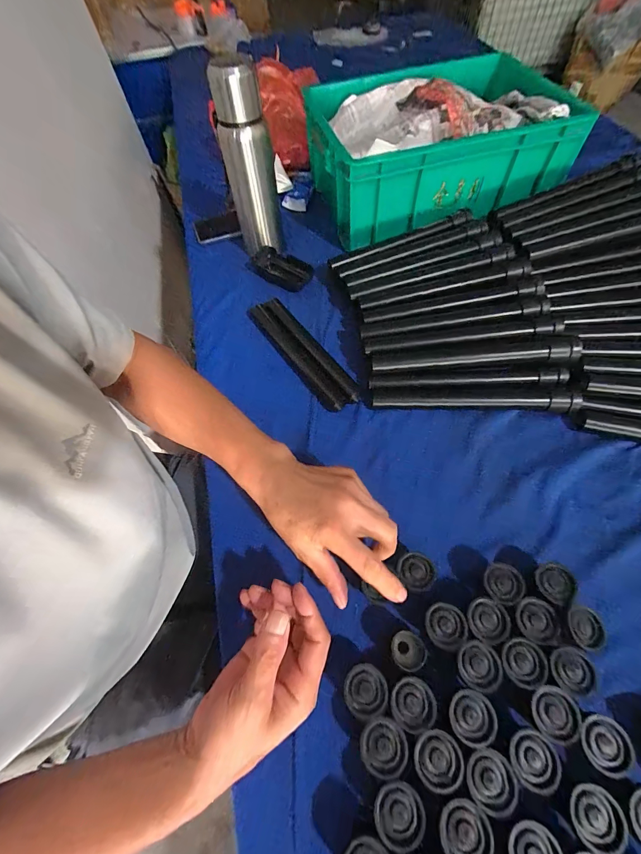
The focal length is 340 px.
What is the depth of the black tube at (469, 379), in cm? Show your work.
Endpoints: (369, 379), (571, 375)
Real span ≈ 25.8 cm
Span in pixels = √((571 - 369)² + (379 - 375)²) = 202 px
Depth = focal length × real span / span in pixels = 340 × 25.8 / 202 = 43.4 cm
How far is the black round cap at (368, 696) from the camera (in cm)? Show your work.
Endpoints: (365, 663), (365, 722)
Real span ≈ 5.1 cm
Span in pixels = 722 - 663 = 59 px
Depth = focal length × real span / span in pixels = 340 × 5.1 / 59 = 29.4 cm
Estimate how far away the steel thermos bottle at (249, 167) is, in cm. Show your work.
Endpoints: (225, 54), (267, 248)
Real span ≈ 30.5 cm
Span in pixels = √((267 - 225)² + (248 - 54)²) = 198 px
Depth = focal length × real span / span in pixels = 340 × 30.5 / 198 = 52.4 cm
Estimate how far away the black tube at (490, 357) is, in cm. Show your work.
Endpoints: (372, 360), (582, 349)
Real span ≈ 26.5 cm
Span in pixels = √((582 - 372)² + (360 - 349)²) = 210 px
Depth = focal length × real span / span in pixels = 340 × 26.5 / 210 = 42.9 cm
